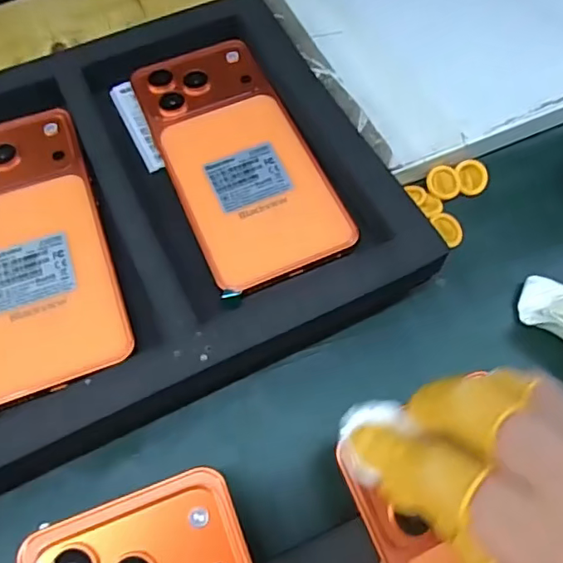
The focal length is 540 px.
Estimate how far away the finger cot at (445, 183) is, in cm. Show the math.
Edge pixels: (443, 165), (443, 200)
Physical size ≈ 2.1 cm
Apparent size = 200 - 165 = 35 px
Distance from the camera = focal length · physical size / apparent size = 540 · 2.1 / 35 = 32.4 cm
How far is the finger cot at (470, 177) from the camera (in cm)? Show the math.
Edge pixels: (472, 159), (472, 196)
Physical size ≈ 2.2 cm
Apparent size = 196 - 159 = 37 px
Distance from the camera = focal length · physical size / apparent size = 540 · 2.2 / 37 = 32.1 cm
